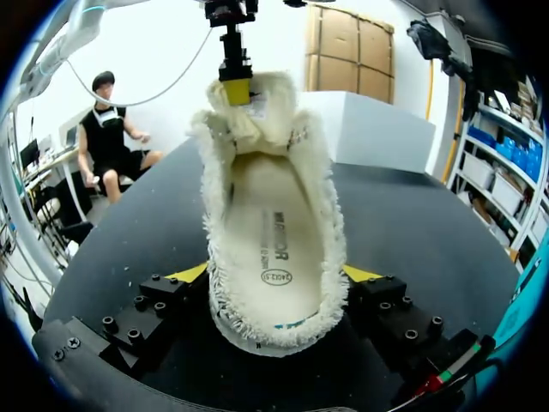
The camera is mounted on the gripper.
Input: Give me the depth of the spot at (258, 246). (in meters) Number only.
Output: 0.119
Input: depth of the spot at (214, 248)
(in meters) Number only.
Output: 0.088
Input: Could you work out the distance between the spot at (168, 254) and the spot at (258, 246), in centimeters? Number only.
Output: 7.9
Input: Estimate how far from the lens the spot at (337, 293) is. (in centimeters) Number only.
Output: 7.8
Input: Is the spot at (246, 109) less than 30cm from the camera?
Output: yes
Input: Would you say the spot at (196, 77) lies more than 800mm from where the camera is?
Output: yes
